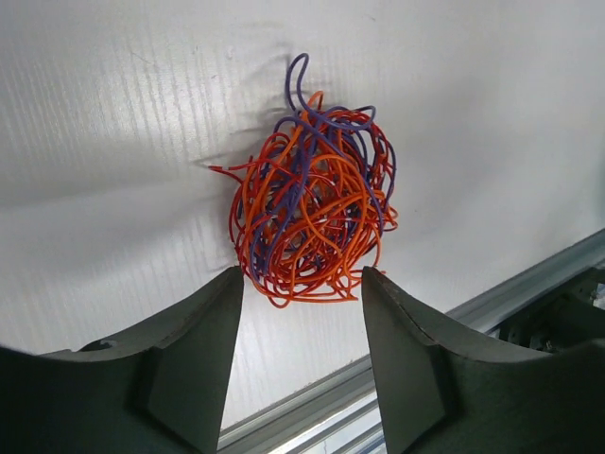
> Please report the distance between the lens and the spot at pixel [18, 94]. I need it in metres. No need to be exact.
0.13 m
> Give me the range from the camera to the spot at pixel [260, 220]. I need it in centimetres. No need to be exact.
17 cm
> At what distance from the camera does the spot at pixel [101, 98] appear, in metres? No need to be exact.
0.14 m
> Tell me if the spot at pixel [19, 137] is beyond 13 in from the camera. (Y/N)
N
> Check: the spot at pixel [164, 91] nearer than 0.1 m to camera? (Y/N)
N
